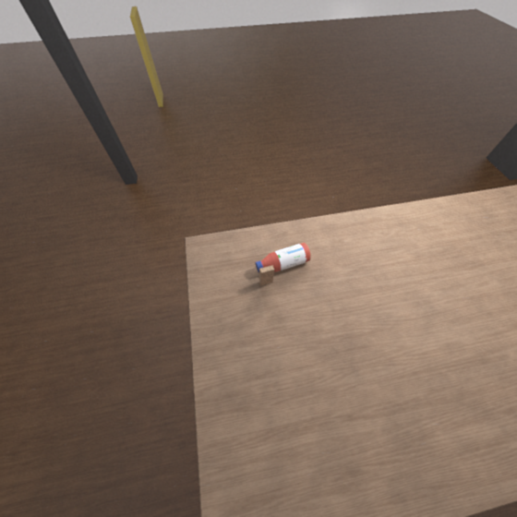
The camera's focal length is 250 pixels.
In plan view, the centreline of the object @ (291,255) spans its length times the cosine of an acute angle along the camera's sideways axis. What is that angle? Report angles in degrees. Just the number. 20
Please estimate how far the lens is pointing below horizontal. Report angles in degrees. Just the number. 58
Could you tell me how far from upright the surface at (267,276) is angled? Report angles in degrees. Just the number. 1
